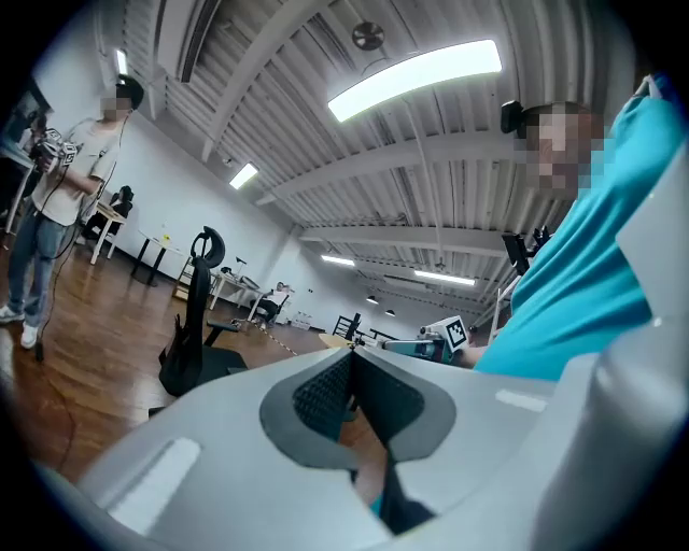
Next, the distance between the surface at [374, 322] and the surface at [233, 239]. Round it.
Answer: 466 centimeters
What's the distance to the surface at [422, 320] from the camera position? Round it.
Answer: 483 centimeters
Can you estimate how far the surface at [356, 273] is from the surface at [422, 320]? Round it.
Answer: 268 centimeters
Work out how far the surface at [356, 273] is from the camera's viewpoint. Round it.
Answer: 567 centimeters
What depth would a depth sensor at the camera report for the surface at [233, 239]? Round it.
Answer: 356 centimeters
